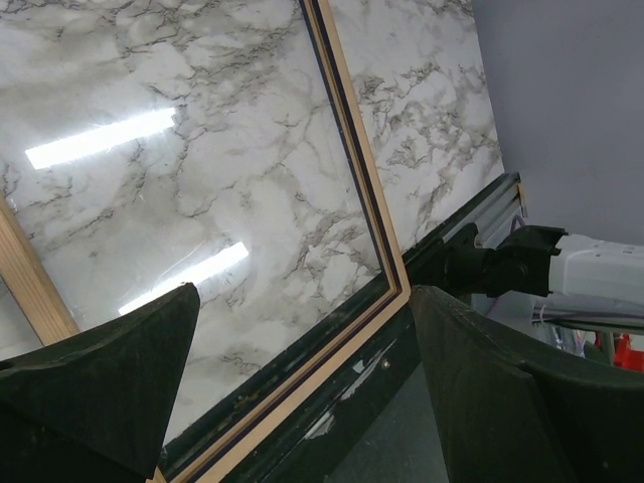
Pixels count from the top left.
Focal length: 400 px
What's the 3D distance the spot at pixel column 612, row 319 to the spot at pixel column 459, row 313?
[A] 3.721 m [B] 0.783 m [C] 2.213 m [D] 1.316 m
[B]
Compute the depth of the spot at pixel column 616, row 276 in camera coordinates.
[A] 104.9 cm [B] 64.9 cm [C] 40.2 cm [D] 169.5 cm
[C]
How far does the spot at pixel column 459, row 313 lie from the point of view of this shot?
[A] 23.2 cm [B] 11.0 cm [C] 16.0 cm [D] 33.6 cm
[B]
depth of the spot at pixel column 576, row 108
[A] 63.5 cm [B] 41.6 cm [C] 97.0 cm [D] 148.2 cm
[A]
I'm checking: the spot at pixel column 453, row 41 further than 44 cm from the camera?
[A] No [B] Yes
[B]
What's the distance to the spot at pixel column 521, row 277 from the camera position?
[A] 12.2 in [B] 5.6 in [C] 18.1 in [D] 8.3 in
[C]
